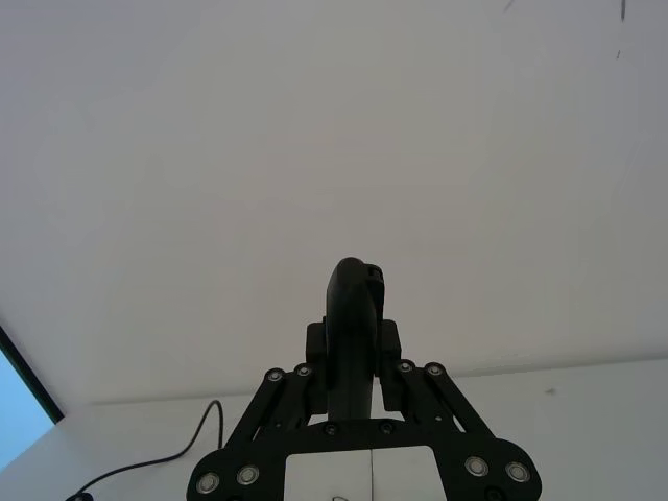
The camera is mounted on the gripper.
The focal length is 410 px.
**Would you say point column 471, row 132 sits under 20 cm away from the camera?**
no

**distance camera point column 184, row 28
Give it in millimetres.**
413 mm

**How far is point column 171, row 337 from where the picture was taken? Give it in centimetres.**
60.9 cm

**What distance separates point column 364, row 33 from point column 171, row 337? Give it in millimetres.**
487 mm

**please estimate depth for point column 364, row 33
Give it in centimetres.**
37.6 cm

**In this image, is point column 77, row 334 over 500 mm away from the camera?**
yes

